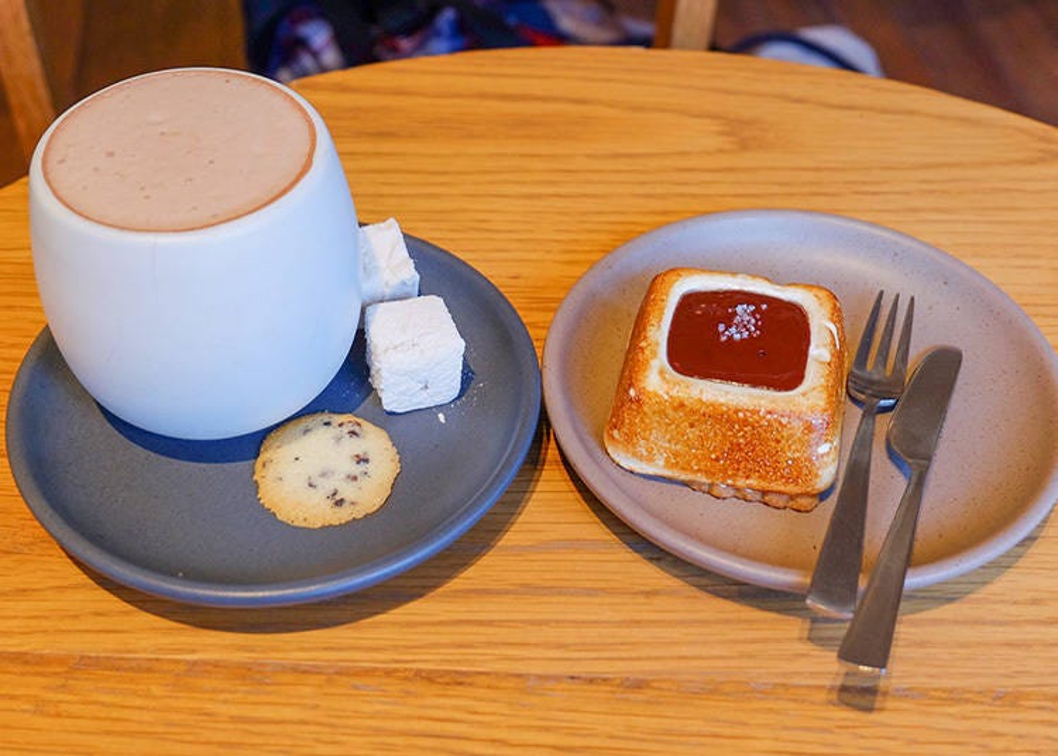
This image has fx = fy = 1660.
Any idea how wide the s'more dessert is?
roughly 0.073 meters
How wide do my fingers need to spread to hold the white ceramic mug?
roughly 0.095 meters
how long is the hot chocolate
roughly 0.083 meters
